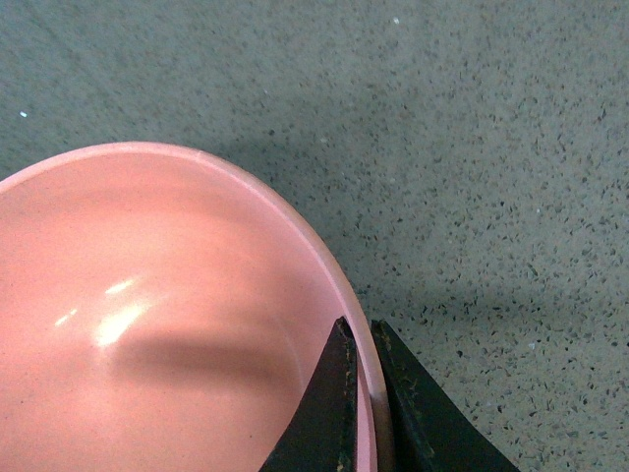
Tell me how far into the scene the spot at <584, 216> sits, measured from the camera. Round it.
The camera depth at the spot at <584, 216> is 7 inches.
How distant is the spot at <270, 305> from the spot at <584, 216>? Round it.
The straight-line distance between the spot at <584, 216> and the spot at <270, 305> is 6 inches.
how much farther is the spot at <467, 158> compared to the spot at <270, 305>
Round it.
The camera's distance to the spot at <467, 158> is greater than its distance to the spot at <270, 305> by 3 inches.
